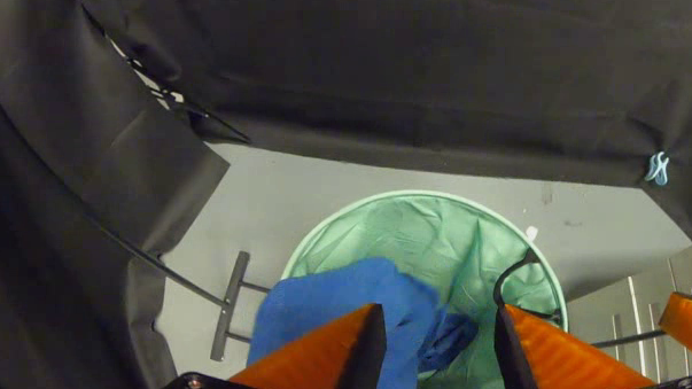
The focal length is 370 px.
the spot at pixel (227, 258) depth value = 804 mm.
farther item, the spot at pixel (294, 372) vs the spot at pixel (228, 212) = The spot at pixel (228, 212).
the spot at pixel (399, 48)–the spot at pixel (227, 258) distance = 623 mm.
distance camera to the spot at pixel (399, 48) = 620 mm.
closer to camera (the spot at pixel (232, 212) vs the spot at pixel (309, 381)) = The spot at pixel (309, 381).
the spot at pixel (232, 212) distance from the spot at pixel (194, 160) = 167 mm.
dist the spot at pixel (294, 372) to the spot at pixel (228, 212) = 801 mm.
